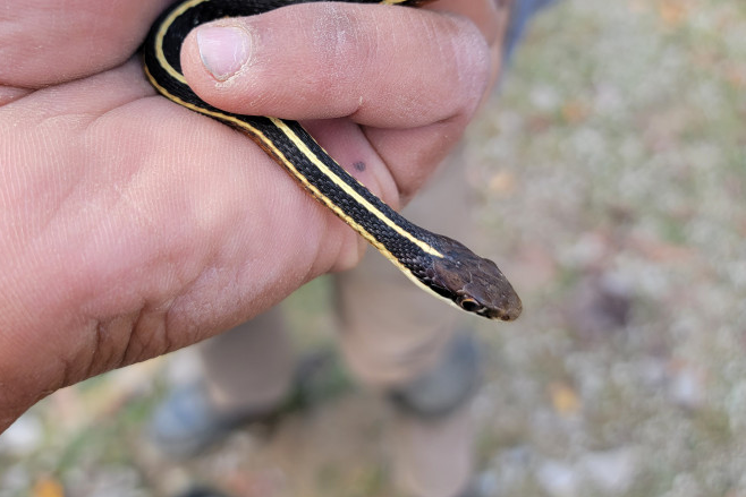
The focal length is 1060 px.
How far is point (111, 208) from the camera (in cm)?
74.1
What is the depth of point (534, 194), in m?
1.605
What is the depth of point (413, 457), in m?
1.288
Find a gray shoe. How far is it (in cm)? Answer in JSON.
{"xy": [213, 425], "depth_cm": 137.0}
